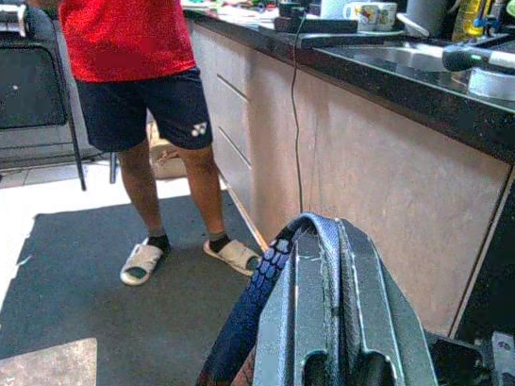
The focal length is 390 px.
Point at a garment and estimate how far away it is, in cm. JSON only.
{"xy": [123, 23], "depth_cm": 96.0}
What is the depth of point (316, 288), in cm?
7.9
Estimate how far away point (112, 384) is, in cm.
92.8
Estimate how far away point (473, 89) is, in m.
0.537
